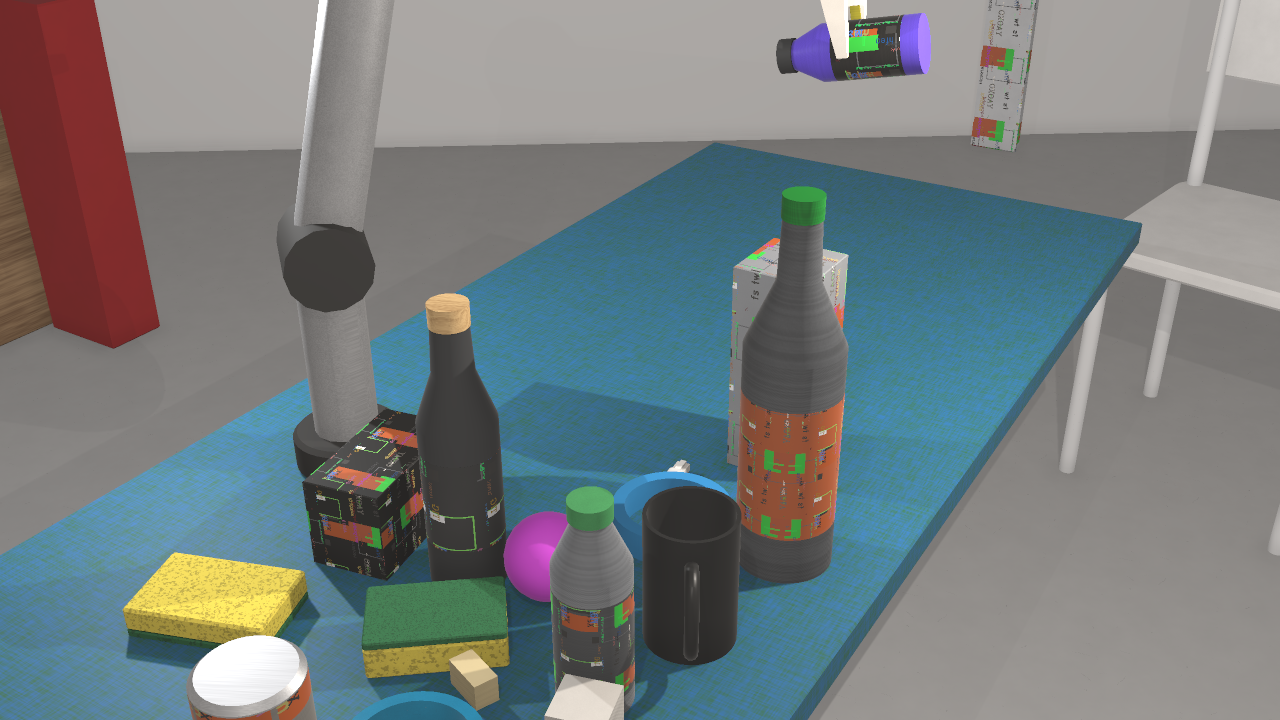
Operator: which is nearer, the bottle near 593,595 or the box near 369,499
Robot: The bottle.
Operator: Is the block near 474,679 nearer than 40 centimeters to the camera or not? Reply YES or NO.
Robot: NO.
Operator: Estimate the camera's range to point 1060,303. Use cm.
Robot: Approximately 141.4 centimeters.
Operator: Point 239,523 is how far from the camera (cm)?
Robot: Approximately 105.5 centimeters.
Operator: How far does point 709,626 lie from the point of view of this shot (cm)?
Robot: Approximately 88.9 centimeters.
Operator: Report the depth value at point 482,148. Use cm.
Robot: Approximately 404.9 centimeters.
